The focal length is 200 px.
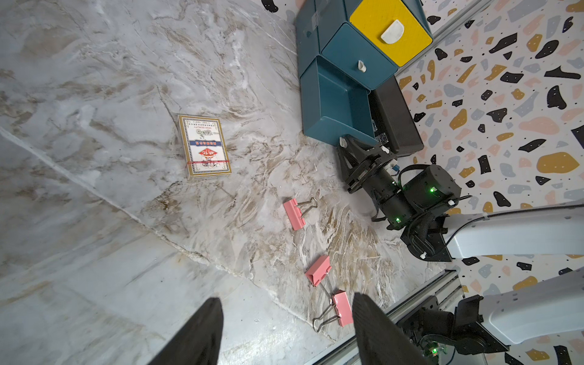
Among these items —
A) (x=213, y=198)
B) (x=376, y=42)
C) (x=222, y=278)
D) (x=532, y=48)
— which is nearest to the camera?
(x=222, y=278)

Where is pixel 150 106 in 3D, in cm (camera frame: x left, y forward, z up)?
(19.3, 28.6, 11.0)

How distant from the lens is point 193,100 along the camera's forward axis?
0.325 meters

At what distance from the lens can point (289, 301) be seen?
32.1cm

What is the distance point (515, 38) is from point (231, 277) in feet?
2.986

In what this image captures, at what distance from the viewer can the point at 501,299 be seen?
382 millimetres

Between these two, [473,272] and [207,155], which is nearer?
[207,155]

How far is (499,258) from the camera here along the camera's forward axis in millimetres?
625

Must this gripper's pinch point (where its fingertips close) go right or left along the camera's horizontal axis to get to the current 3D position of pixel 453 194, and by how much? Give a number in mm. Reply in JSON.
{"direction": "right", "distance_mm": 265}

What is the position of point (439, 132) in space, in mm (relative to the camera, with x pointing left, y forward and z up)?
(-530, 717, 189)

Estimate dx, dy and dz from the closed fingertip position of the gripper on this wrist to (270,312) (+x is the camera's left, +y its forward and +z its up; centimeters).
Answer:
(2.7, 20.5, -11.8)

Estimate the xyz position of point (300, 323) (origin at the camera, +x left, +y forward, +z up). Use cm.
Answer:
(-1.8, 32.2, -19.6)

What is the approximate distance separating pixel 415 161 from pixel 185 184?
0.787 m

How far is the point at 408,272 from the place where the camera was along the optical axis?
53.3cm

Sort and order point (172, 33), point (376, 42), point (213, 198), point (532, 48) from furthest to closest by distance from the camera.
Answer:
1. point (532, 48)
2. point (376, 42)
3. point (172, 33)
4. point (213, 198)

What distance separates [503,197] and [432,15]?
56.4cm

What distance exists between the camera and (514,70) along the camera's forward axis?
0.570 m

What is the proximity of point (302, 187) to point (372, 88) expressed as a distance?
32.6 cm

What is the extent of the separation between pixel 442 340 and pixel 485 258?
1.233 feet

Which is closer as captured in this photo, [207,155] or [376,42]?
[207,155]

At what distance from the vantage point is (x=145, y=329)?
8.64 inches

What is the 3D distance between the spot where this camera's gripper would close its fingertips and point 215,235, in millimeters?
217

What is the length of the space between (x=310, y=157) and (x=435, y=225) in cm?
26.5

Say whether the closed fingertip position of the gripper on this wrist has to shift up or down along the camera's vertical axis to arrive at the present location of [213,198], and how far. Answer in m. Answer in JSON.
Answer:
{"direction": "up", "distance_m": 0.038}

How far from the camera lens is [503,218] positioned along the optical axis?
1.028 feet

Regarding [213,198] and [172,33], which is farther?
[172,33]

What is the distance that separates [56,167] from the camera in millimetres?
216
